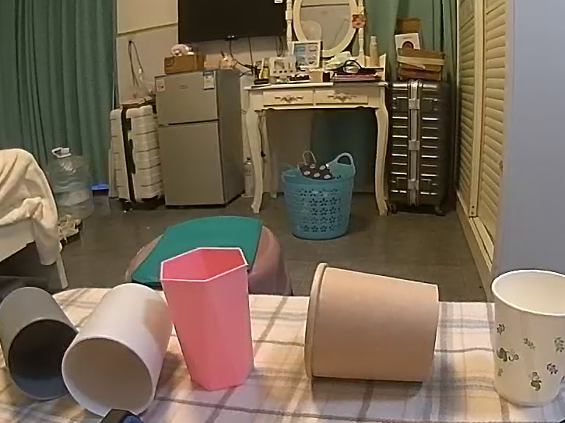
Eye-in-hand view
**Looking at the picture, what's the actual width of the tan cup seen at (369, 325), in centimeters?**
Approx. 8.7 cm

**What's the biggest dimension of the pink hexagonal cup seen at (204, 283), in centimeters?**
Approx. 11.0 cm

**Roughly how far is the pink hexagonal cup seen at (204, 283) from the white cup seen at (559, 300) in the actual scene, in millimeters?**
Approx. 251 mm

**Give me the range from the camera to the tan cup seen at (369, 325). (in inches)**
Approx. 12.7 in

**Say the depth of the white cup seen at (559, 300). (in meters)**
Approx. 0.329 m

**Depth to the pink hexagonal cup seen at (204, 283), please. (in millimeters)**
Approx. 308 mm

